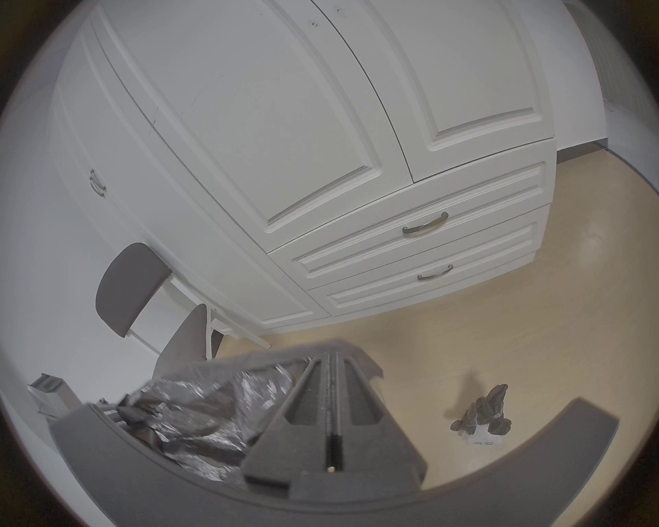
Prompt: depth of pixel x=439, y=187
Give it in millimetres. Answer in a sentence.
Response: Pixel x=439, y=187 sits about 305mm away.

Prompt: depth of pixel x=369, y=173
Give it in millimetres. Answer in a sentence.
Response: Pixel x=369, y=173 sits about 309mm away.

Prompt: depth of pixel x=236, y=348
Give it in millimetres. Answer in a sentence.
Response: Pixel x=236, y=348 sits about 978mm away.

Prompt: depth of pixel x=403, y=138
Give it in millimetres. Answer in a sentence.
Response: Pixel x=403, y=138 sits about 257mm away.

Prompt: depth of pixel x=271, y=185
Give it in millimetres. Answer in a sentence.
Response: Pixel x=271, y=185 sits about 337mm away.

